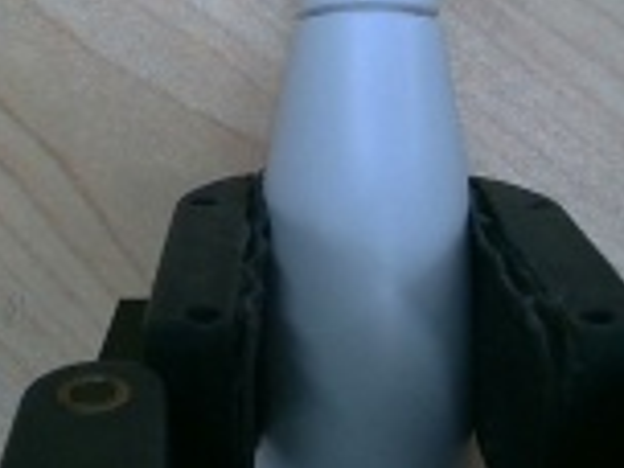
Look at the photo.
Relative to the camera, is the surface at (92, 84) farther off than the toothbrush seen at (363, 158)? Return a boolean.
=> True
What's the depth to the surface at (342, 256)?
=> About 8.4 cm
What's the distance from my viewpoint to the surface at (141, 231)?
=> About 11.2 cm
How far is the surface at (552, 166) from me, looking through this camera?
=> About 11.2 cm
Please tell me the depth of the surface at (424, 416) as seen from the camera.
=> About 8.6 cm
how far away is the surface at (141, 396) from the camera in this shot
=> About 6.9 cm
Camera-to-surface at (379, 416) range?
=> About 8.5 cm
